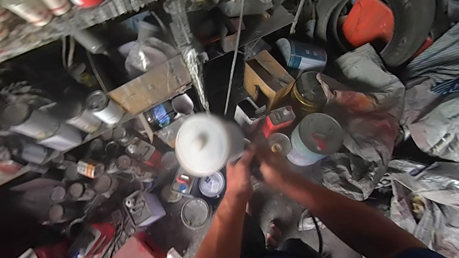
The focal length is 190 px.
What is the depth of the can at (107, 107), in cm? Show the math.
Opposite edges: (88, 95), (119, 121)
Physical size ≈ 19.5 cm
Apparent size = √((119 - 88)² + (121 - 95)²) = 40 px
Depth = focal length · physical size / apparent size = 190 · 19.5 / 40 = 92.6 cm
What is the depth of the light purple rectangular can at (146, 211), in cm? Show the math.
Opposite edges: (134, 191), (152, 223)
Physical size ≈ 22.1 cm
Apparent size = √((152 - 134)² + (223 - 191)²) = 37 px
Depth = focal length · physical size / apparent size = 190 · 22.1 / 37 = 113.5 cm
